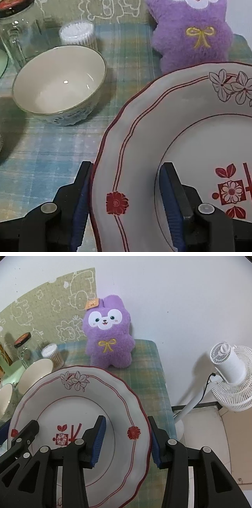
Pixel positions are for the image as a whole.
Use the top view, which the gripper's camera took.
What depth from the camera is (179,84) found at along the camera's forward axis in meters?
0.136

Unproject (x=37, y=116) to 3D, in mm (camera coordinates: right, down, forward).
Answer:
(-98, -9, 224)

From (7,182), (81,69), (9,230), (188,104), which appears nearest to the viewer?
(9,230)

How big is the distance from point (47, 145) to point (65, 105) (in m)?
0.060

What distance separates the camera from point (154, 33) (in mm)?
317

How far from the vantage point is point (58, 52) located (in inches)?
11.23

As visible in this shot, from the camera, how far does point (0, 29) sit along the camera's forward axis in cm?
27.0

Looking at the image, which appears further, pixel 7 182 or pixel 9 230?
pixel 7 182

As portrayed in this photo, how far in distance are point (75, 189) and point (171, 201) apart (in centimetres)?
4.3

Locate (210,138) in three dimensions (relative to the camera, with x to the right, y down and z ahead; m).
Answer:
(0.057, 0.009, 0.138)

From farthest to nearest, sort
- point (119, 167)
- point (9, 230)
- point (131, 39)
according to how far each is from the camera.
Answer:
point (131, 39) → point (119, 167) → point (9, 230)

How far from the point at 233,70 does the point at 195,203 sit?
0.101 m

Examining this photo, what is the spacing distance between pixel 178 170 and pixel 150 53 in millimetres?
284

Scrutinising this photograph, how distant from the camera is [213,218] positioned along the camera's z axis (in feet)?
0.235

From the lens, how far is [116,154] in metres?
0.113

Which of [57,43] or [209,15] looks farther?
[57,43]

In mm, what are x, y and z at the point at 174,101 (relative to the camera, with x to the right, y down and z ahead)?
(31, -15, 135)

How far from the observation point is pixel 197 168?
130mm

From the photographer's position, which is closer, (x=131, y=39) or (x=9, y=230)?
(x=9, y=230)

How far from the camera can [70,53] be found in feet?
0.936

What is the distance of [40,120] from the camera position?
30.0cm

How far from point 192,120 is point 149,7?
0.248 m

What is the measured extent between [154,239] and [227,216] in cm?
4.8
